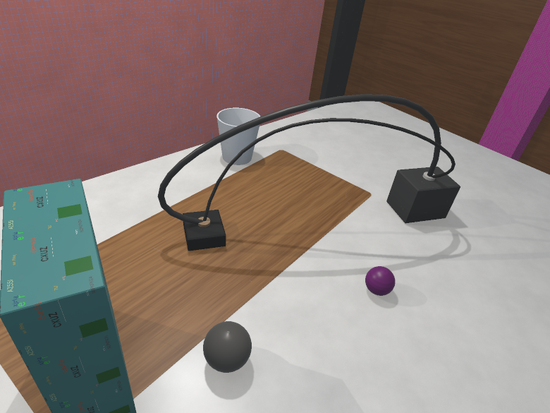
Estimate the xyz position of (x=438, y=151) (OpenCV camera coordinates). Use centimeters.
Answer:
(27.8, -9.4, 65.6)

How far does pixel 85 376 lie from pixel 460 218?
68.5 centimetres

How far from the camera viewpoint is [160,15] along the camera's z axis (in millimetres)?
892

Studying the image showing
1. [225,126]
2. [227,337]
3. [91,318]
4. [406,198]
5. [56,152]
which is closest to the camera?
[91,318]

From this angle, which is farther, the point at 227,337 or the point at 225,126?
the point at 225,126

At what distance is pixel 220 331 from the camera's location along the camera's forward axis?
0.434 meters

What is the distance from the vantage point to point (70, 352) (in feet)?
0.992

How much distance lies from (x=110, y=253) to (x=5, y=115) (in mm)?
438

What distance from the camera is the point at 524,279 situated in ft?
2.083

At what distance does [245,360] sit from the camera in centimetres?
43.4

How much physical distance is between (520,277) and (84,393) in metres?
0.647

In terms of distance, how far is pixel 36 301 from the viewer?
0.262m

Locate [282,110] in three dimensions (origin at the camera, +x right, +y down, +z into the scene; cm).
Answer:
(1.0, -12.9, 51.7)

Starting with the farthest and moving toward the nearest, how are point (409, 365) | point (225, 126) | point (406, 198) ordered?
point (225, 126) > point (406, 198) > point (409, 365)

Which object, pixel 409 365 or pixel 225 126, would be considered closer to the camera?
pixel 409 365

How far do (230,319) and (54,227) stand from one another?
26.5 cm

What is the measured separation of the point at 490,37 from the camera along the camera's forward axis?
234.7 centimetres

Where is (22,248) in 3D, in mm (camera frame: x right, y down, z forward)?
(-197, 33, 299)

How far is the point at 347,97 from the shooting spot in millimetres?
528

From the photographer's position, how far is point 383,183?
82.3 cm

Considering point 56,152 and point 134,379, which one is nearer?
point 134,379

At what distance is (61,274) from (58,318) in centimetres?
3.2

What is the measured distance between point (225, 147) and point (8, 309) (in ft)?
1.911
